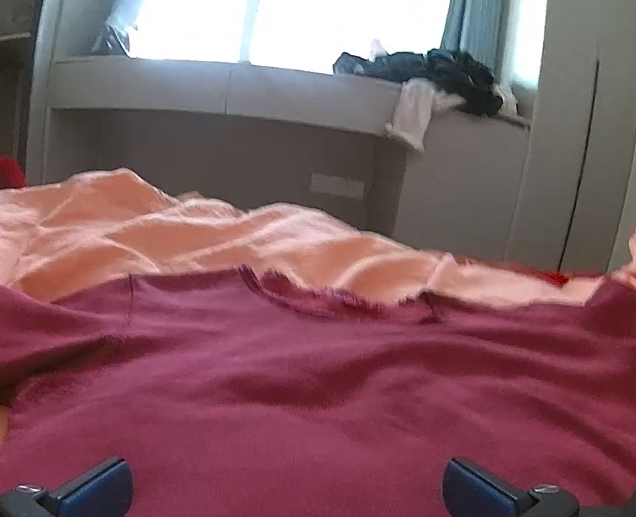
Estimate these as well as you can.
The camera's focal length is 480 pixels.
range the spot at (271,74) to the spot at (346,99) (m)	0.28
range the spot at (520,245) to the spot at (11,72) (m)	2.41
range the spot at (467,137) to the spot at (331,2) (m)	1.19
